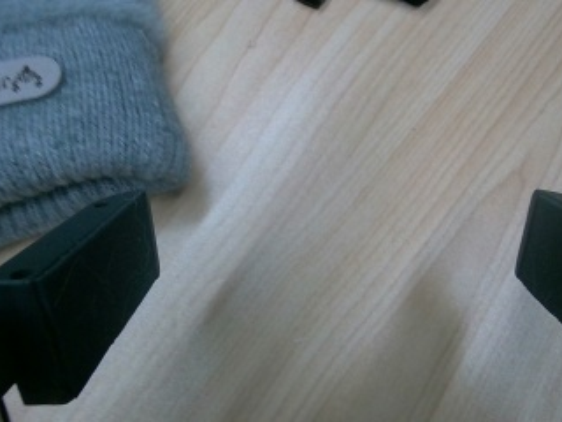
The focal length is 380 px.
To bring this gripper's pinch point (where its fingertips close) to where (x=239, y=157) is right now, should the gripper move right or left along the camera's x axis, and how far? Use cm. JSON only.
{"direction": "left", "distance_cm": 3.3}

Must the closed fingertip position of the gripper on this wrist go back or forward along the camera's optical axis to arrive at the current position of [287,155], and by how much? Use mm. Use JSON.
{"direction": "forward", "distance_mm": 26}

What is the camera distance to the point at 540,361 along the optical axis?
0.11 m

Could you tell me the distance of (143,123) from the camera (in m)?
0.12

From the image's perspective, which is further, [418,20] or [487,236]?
[418,20]

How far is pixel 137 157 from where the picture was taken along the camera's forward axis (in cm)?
11.5

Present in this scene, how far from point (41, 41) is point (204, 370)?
11.5cm

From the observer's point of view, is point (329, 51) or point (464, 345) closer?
point (464, 345)

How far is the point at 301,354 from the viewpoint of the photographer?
112 millimetres

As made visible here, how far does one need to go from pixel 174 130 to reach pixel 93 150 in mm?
24

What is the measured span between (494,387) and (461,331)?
1.7cm

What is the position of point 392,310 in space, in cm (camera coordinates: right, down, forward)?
(3.4, 3.0, 11.4)

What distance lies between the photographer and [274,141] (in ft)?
0.46

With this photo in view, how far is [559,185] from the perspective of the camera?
0.411 ft

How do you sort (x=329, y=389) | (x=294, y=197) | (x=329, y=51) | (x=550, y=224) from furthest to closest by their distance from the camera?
1. (x=329, y=51)
2. (x=294, y=197)
3. (x=329, y=389)
4. (x=550, y=224)

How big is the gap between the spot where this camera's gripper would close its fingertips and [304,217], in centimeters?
2.0

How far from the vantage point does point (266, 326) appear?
0.380 feet

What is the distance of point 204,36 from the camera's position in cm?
16.0

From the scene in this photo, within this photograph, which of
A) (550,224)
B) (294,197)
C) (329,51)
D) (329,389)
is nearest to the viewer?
(550,224)

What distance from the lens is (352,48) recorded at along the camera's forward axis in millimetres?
153

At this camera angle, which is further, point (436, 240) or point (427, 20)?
point (427, 20)

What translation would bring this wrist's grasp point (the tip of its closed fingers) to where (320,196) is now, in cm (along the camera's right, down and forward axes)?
(-0.5, -0.7, 1.9)

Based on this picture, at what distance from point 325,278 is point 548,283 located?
0.06 metres

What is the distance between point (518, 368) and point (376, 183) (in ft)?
0.23

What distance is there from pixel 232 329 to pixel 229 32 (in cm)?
11.8

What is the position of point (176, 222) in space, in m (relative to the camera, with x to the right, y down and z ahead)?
(-0.034, 0.004, 0.130)

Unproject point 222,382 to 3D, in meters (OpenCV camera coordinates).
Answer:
(-0.017, 0.049, 0.111)
